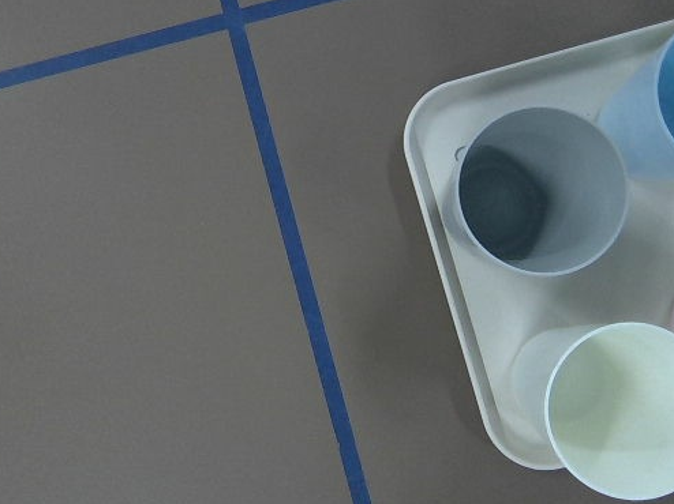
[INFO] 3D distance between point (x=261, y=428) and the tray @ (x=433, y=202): 6.4 inches
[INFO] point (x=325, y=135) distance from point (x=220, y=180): 2.6 inches
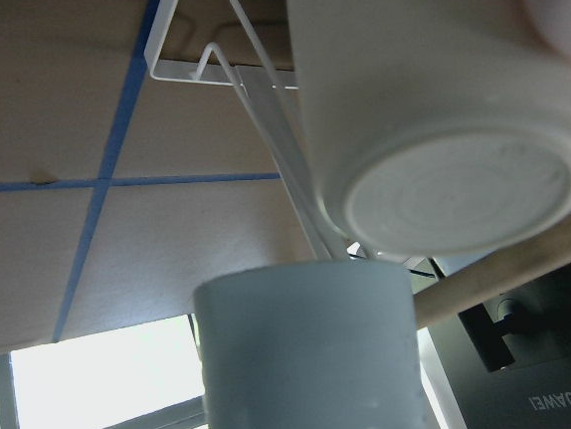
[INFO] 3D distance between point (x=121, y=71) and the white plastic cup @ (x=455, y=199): 8.1 inches
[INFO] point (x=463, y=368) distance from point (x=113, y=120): 29.7 inches
